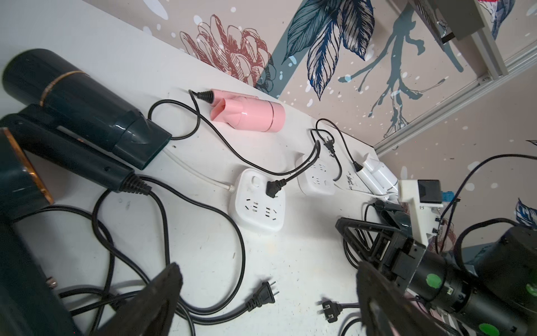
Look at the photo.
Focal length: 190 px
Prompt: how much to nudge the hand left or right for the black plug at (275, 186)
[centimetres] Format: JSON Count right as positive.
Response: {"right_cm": 1.4}

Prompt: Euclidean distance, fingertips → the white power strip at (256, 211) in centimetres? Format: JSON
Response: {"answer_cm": 21.7}

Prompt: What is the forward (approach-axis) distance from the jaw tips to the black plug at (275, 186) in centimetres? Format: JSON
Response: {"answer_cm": 22.1}

